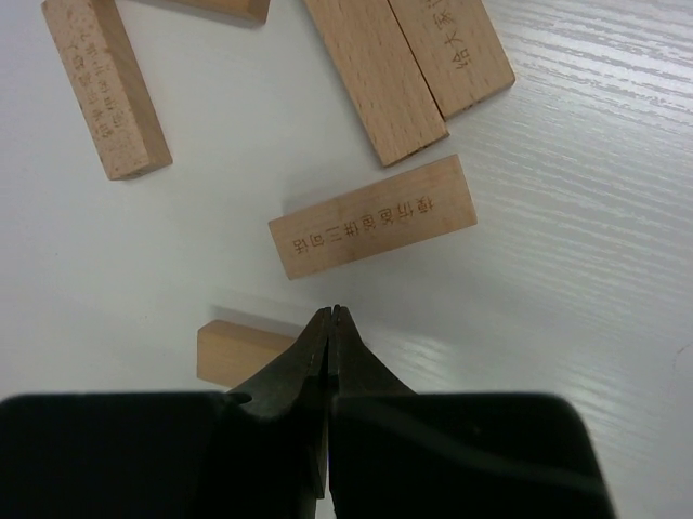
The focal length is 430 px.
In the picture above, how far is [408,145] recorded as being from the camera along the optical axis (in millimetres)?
145

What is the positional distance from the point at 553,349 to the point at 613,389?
1.01 inches

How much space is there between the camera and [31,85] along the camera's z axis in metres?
0.199

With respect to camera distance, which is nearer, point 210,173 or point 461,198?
point 461,198

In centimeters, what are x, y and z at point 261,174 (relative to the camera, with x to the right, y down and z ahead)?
(-3.6, -3.6, 17.7)

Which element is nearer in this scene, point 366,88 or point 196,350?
point 366,88

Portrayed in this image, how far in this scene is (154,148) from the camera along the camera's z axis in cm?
17.9

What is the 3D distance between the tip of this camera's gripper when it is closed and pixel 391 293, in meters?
0.033

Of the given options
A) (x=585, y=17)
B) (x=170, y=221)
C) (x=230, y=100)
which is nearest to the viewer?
(x=585, y=17)

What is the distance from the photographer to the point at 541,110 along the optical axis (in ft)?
0.470

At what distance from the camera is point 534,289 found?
157mm

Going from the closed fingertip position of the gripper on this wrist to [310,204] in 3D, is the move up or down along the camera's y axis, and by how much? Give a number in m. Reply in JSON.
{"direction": "up", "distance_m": 0.043}

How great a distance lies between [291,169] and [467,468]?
155mm

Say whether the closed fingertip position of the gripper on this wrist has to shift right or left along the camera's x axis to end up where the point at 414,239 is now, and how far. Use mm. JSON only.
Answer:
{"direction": "right", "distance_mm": 28}

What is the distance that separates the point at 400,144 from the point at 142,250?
13.4cm

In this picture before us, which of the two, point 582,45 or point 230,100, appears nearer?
point 582,45

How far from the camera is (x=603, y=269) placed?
0.149 m

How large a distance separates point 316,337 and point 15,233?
8.04 inches

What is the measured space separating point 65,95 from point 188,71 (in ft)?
0.222

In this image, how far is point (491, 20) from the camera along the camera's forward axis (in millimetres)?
141

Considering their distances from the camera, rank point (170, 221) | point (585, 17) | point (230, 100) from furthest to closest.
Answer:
point (170, 221) > point (230, 100) > point (585, 17)

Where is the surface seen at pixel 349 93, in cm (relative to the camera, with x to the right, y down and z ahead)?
(0.0, -6.3, 16.0)

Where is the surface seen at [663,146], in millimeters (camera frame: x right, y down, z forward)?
(101, -37, 136)

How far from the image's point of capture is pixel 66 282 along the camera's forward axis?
221 millimetres

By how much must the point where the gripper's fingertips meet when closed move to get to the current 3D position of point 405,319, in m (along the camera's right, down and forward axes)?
(0.028, 0.004, 0.025)

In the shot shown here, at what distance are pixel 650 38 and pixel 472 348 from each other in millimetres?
118

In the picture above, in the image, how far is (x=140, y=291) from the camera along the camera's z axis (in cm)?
20.9
